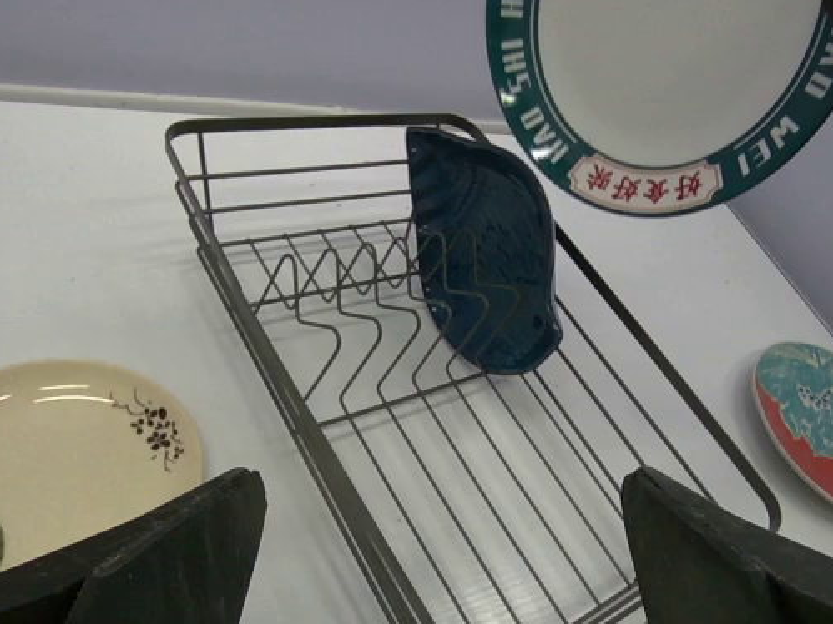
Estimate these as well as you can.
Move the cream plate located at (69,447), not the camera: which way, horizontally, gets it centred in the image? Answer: right
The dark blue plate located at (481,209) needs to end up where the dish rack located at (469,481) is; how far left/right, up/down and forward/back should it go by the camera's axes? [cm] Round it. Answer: left by 1 cm, then down by 20 cm, then forward by 0 cm
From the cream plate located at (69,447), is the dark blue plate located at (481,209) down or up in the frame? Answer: up
